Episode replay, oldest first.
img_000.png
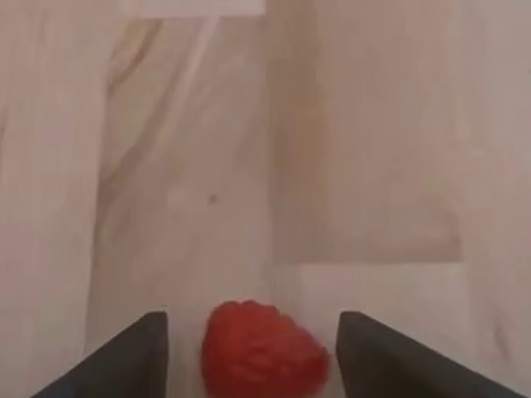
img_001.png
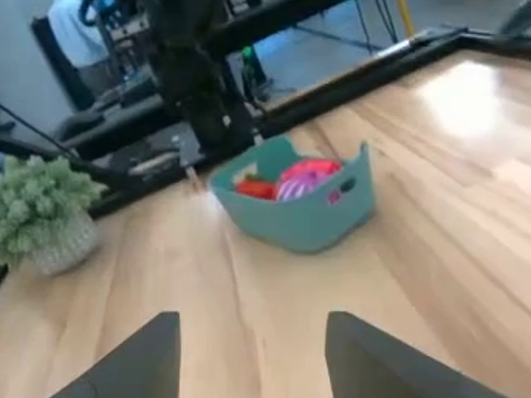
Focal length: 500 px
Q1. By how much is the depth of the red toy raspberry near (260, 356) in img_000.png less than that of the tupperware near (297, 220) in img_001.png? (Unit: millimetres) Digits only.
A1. 296

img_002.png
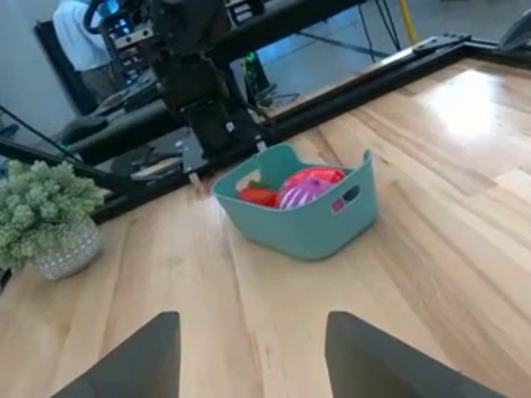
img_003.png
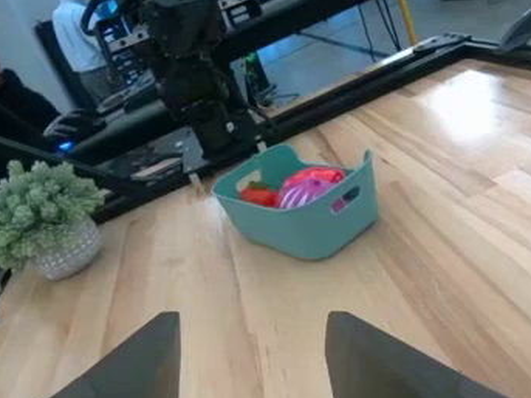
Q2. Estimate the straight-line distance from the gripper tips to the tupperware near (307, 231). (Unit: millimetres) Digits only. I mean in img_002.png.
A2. 304

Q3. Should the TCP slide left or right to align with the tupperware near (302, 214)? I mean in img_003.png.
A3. right

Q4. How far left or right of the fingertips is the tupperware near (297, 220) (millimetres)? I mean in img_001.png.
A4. right 57

